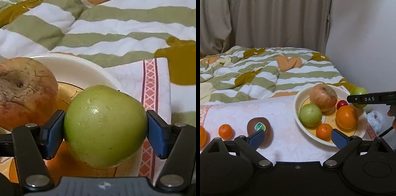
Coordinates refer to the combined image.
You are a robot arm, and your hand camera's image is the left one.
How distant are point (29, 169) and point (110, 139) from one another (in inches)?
2.15

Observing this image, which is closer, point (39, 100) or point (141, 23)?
point (39, 100)

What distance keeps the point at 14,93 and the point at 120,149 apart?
10.7 cm

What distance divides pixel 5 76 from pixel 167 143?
147 mm

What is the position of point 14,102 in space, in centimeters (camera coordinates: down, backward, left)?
(0.5, -18.0, 6.8)

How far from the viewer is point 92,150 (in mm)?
119

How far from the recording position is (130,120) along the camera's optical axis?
0.12m

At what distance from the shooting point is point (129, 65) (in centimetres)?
28.9

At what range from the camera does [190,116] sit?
0.35 meters

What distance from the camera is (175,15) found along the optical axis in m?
0.59

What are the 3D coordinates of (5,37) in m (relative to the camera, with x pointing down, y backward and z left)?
(-0.151, -0.553, 0.245)

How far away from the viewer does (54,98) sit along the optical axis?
20.0cm

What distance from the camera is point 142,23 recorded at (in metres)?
0.60

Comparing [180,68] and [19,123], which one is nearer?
[19,123]

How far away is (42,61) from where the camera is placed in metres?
0.25

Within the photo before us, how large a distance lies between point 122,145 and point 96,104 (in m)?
0.03

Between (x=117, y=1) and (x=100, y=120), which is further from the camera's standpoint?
(x=117, y=1)
